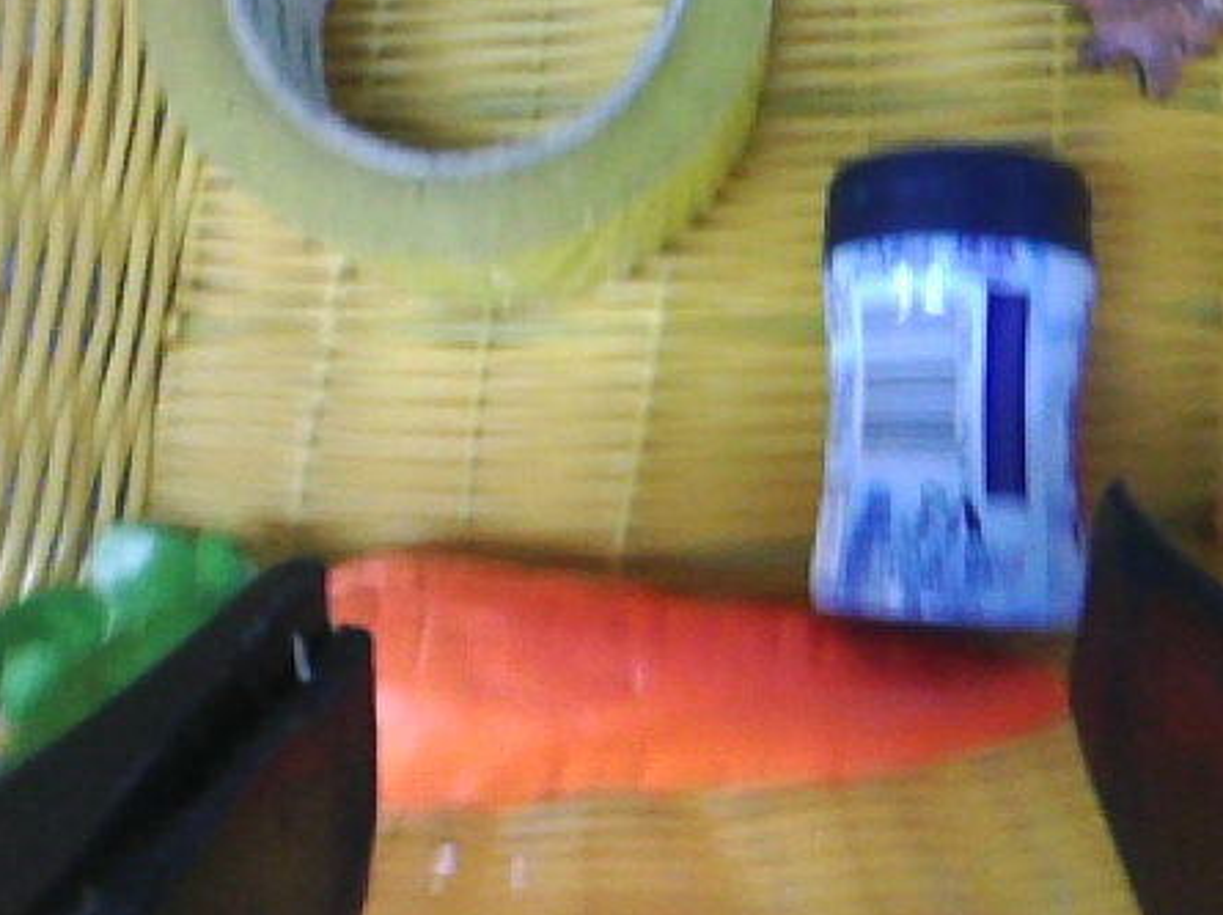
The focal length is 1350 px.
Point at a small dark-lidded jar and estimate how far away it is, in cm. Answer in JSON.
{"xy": [952, 394], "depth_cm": 22.4}
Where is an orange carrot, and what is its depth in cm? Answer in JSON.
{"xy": [674, 682], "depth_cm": 22.7}
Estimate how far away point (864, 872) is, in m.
0.215
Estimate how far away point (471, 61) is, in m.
0.286
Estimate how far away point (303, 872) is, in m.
0.100
